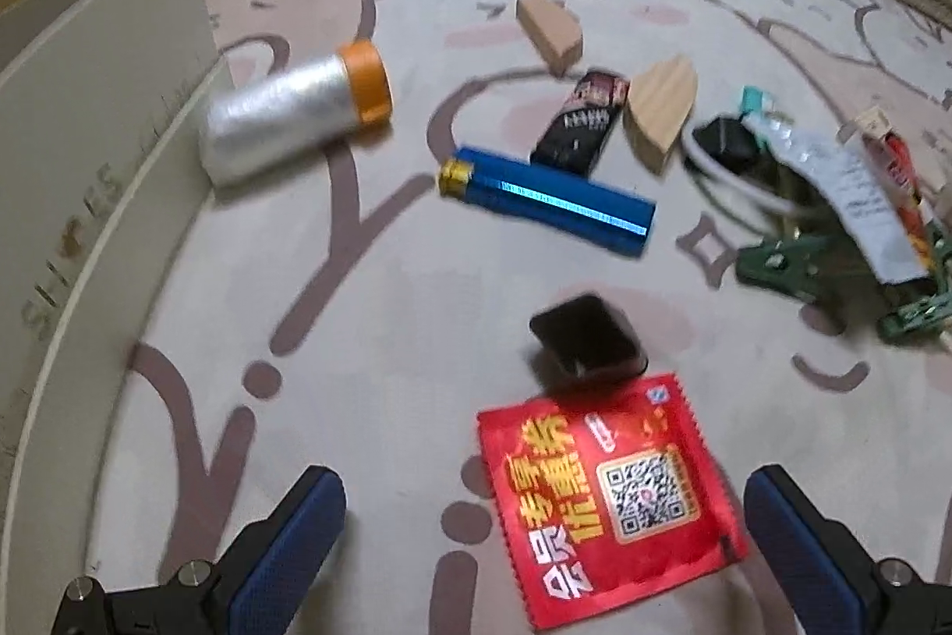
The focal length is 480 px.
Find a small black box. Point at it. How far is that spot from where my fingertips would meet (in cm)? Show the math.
Where the fingertips would meet: at (539, 458), depth ≈ 13.1 cm
Small black box: at (585, 336), depth ≈ 13.3 cm
Forward = object depth - fingertip depth = 13.3 - 13.1 = 0.2 cm
Right of the fingertips ≈ 1.3 cm
Down from the fingertips ≈ -3.4 cm
Straight-line distance = √(forward² + right² + down²) = √(0.2² + 1.3² + (-3.4)²) = 3.6 cm
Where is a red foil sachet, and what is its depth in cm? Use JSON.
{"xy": [607, 496], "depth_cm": 12.8}
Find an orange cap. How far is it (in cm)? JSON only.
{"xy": [367, 83], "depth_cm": 17.4}
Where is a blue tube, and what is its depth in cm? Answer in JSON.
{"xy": [550, 197], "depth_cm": 17.4}
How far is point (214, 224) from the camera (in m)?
0.167
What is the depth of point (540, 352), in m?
0.153
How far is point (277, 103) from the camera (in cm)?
16.0
